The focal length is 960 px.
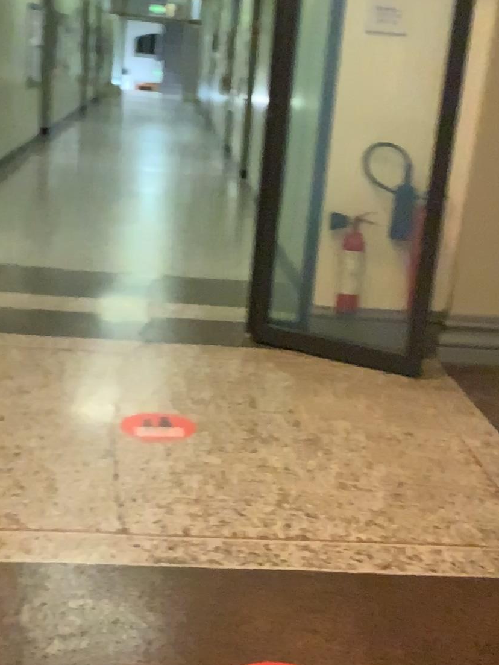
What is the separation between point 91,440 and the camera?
356 centimetres

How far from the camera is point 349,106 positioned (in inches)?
188

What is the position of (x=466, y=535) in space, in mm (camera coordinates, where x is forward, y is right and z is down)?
(3080, 697, 651)

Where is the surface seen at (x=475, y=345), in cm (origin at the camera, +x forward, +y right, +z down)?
(490, 116, 7)

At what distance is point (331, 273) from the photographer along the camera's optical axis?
195 inches

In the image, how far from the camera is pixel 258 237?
491cm

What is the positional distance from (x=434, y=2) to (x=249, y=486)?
2.66 metres

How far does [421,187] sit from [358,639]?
2.87 metres

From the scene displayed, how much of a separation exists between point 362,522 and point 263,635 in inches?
30.0

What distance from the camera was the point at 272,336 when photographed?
495 centimetres

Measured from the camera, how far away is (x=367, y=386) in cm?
442

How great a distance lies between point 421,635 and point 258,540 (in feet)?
2.05

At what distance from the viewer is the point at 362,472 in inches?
138

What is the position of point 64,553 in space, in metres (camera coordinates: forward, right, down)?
(2.76, -0.53, 0.63)

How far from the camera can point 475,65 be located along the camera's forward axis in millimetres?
4656

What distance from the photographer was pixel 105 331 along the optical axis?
4.78 meters
